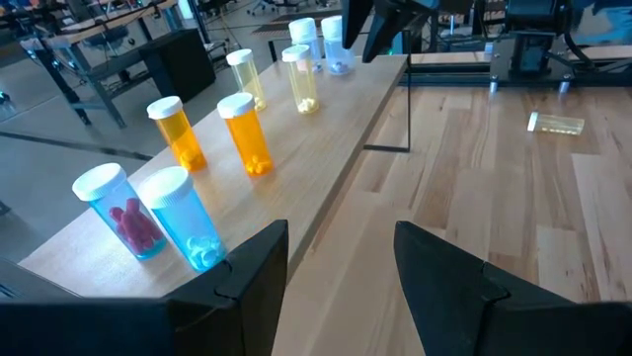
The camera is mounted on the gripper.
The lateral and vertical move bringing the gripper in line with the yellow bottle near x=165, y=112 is 13.2 centimeters to the left and 2.0 centimeters up.
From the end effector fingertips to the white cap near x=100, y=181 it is 15.6 centimeters.
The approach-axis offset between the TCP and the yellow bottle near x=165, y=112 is 15.9 centimeters.
